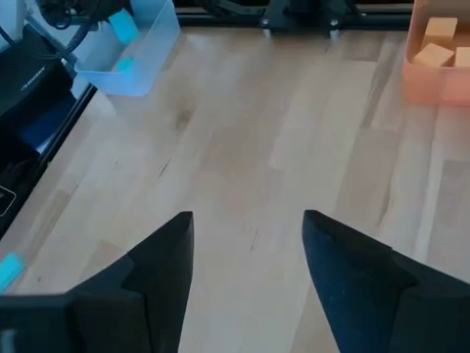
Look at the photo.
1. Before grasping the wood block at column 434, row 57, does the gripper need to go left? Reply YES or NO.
NO
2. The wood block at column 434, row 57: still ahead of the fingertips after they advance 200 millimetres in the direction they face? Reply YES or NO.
YES
